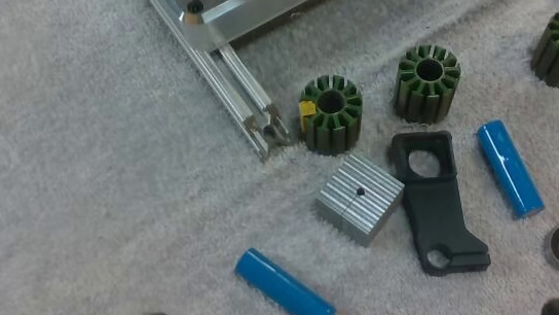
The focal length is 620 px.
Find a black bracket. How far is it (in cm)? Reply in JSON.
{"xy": [434, 211], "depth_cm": 38.9}
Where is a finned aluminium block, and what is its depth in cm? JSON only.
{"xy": [360, 197], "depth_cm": 37.7}
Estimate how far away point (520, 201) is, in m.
0.39
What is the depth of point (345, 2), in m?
0.47
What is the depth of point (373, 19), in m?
0.47
